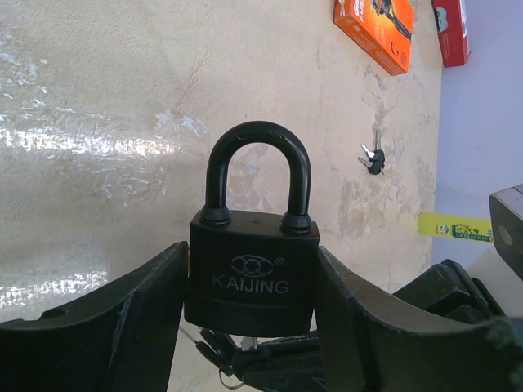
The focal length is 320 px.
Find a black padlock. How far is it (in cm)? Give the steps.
Pixel: (253, 265)
Edges: (247, 336), (262, 122)
Size in pixels = √((262 − 247)² + (336 − 122)²) = 215 px
Real size ≈ 8.4 cm
Distance = focal length × real size / size in pixels = 320 × 8.4 / 215 = 12.5 cm
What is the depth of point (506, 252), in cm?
15.7
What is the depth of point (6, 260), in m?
0.175
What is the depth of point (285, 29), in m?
0.321
